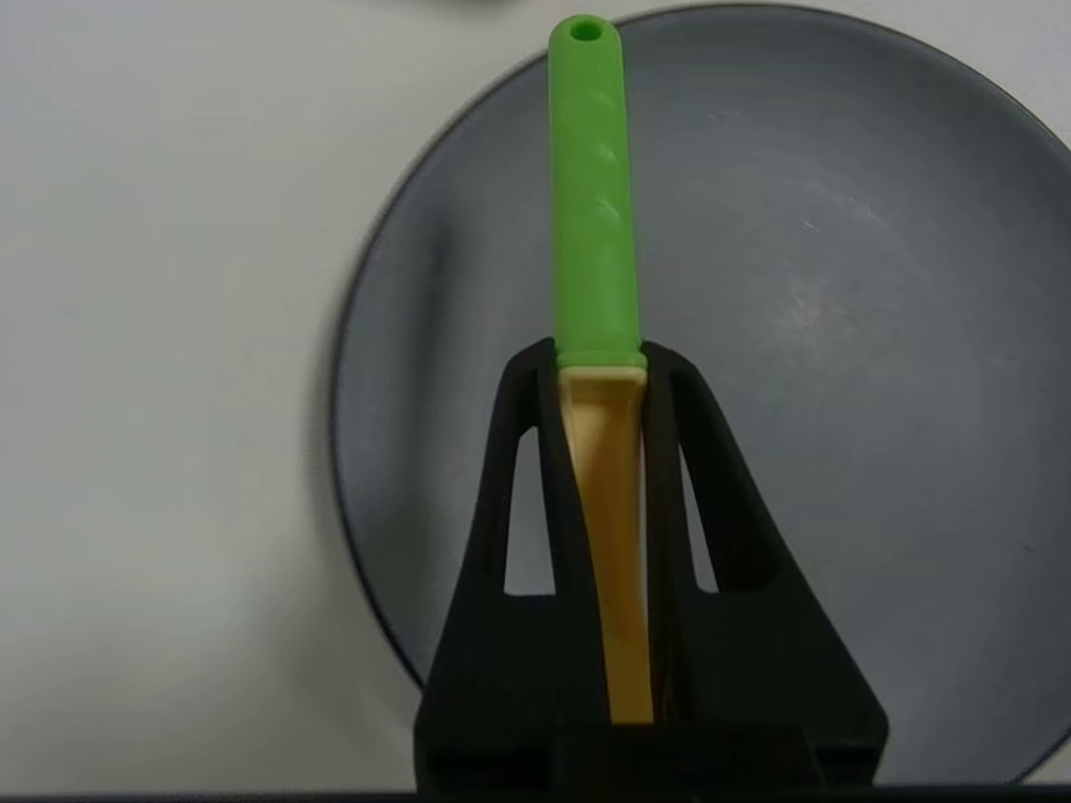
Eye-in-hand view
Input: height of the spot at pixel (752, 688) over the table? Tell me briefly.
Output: It's 147 millimeters up.
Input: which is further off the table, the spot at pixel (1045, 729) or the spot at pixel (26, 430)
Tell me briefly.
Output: The spot at pixel (1045, 729) is higher.
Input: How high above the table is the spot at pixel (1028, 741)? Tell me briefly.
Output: Its height is 26 millimeters.
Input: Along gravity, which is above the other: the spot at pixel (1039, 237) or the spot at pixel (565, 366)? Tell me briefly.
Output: It's the spot at pixel (565, 366).
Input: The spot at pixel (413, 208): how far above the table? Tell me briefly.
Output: Its height is 15 millimeters.
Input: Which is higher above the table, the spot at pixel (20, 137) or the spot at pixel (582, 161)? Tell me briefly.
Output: It's the spot at pixel (582, 161).
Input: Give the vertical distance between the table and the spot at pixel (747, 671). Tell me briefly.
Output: Its height is 145 millimeters.
